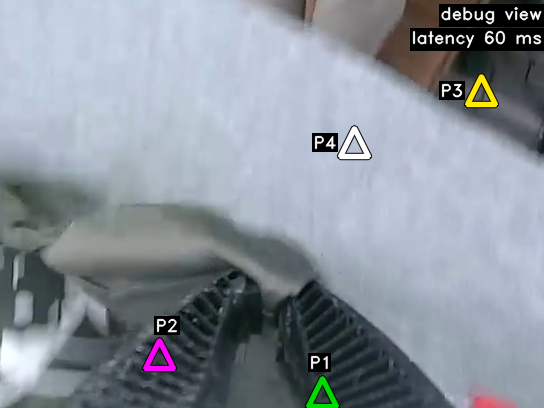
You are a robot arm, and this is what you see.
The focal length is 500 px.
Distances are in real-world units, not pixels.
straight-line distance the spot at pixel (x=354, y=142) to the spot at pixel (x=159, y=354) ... 28 centimetres
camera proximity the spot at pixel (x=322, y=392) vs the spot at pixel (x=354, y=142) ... the spot at pixel (x=322, y=392)
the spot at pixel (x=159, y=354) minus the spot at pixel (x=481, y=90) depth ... -126 centimetres
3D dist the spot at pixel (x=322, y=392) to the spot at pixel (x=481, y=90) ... 143 centimetres
